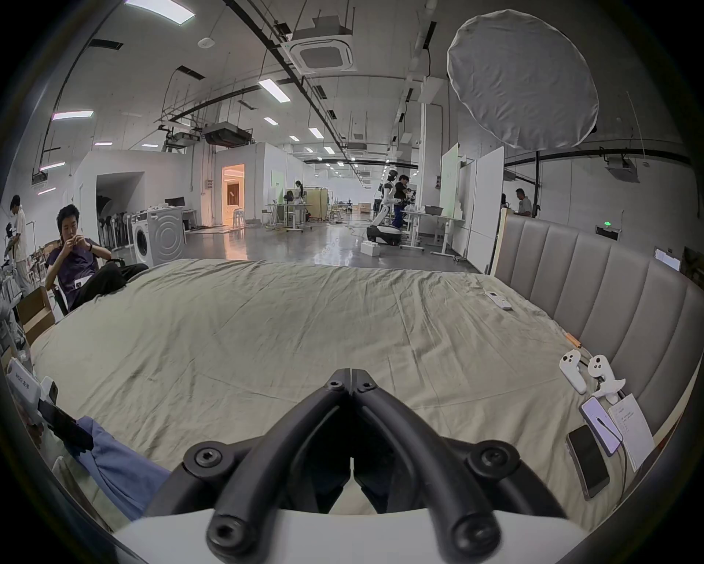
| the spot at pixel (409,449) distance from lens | 5.0 centimeters |
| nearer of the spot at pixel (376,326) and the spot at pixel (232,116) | The spot at pixel (376,326) |
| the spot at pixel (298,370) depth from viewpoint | 37.2 centimeters |
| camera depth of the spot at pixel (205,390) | 28.2 centimeters |
